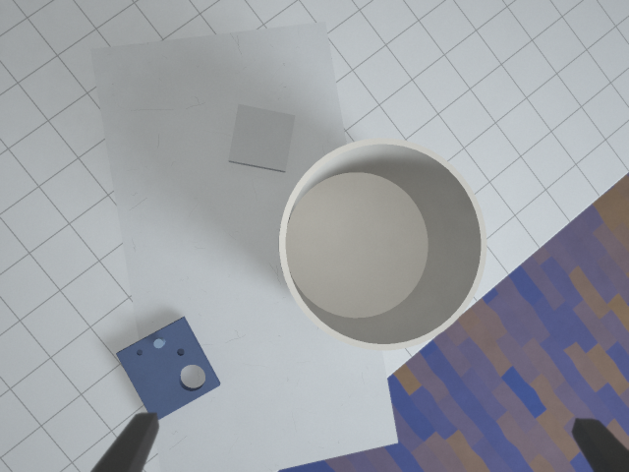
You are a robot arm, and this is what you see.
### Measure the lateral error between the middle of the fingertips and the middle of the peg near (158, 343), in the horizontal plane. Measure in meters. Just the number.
0.128

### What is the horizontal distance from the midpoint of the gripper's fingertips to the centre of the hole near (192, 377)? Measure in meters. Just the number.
0.120

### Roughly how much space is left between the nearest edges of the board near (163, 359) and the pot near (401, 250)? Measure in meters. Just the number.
0.103

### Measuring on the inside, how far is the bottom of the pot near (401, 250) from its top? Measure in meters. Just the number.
0.105

